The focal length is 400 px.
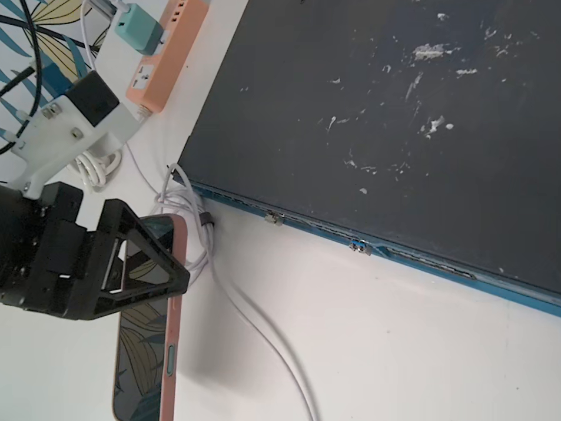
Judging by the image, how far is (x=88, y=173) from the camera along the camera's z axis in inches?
21.69

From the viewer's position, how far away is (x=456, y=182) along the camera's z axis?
238 mm

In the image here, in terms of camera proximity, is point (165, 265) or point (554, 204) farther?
point (165, 265)

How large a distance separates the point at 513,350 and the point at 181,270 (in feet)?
0.729

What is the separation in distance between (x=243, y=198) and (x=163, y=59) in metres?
0.283

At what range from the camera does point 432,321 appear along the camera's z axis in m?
0.260

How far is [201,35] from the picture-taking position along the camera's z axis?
0.555m

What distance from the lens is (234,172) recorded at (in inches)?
14.07

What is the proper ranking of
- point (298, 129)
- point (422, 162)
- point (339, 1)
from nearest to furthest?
point (422, 162)
point (298, 129)
point (339, 1)

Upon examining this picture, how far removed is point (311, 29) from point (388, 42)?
0.279 ft

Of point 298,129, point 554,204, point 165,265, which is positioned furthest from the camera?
point 298,129

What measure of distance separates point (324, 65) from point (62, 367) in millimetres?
435

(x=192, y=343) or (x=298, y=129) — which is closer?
(x=298, y=129)

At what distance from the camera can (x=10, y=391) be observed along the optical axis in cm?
52.7

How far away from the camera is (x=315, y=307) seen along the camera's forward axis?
12.34 inches

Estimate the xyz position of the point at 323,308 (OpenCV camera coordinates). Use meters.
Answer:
(0.035, 0.073, 0.310)

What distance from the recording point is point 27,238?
0.229 m

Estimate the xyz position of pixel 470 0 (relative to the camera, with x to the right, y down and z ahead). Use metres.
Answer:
(0.135, -0.137, 0.276)

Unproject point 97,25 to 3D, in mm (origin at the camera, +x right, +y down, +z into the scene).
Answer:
(-356, -338, 814)

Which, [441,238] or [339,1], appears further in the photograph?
[339,1]

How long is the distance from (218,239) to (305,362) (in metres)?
0.152

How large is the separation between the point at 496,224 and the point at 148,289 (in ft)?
0.710

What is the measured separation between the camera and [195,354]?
36.9 cm
